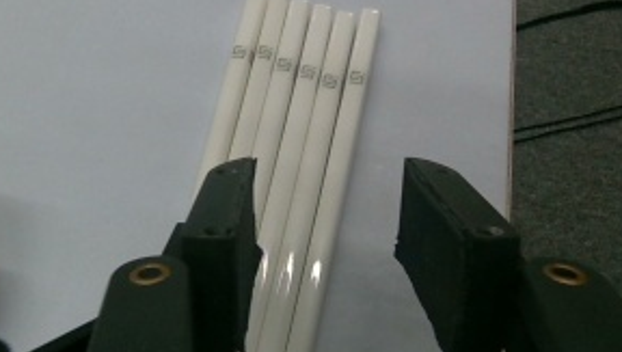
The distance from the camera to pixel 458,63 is 15.9 centimetres.
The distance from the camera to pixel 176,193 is 13.8 centimetres.
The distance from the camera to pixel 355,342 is 11.9 centimetres.
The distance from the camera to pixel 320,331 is 12.0 centimetres.
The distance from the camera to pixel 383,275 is 12.6 centimetres.
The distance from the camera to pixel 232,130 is 14.3 centimetres.
